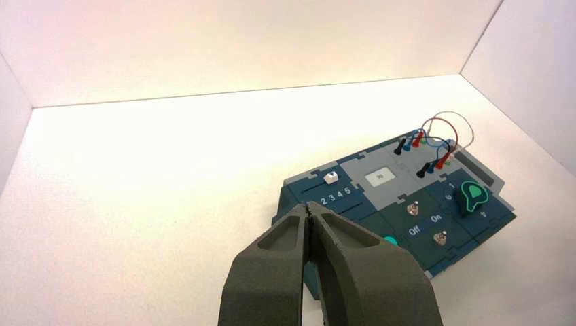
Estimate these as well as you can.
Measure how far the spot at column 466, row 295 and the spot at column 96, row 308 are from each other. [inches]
21.2 in
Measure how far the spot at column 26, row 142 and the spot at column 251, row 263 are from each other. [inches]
27.2 in
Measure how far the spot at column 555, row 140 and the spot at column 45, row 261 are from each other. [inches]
41.0 in
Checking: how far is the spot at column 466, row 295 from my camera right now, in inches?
17.9 in
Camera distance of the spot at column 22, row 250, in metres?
0.429 m
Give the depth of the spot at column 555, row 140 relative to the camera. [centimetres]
69.0 cm
